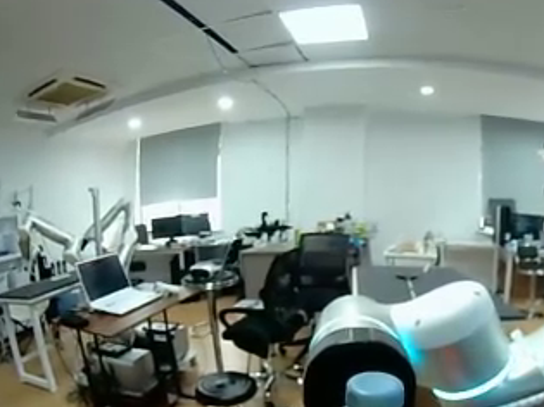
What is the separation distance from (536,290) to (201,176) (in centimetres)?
508.3

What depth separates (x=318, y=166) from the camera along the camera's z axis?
4.93 m

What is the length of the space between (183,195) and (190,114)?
1.38 metres

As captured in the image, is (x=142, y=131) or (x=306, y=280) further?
(x=142, y=131)

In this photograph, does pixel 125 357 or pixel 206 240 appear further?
pixel 206 240

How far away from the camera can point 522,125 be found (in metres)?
4.20

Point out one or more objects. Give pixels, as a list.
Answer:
- grey-blue knob (373, 392)

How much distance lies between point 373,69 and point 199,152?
318.8cm

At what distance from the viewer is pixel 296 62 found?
11.296 ft

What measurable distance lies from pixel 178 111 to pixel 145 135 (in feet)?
4.83

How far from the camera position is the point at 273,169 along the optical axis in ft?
17.33

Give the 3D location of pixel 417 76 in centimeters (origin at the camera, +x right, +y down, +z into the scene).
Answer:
(135.3, -135.5, 337.2)

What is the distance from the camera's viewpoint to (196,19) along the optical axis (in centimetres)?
249.8

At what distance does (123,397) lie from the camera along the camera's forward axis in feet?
6.61

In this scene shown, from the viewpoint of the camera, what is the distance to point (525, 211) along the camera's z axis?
4179 millimetres

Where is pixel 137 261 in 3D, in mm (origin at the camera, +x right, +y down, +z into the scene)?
(-2015, 733, 5142)

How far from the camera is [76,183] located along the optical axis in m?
4.99

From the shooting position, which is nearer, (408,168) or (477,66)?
(477,66)
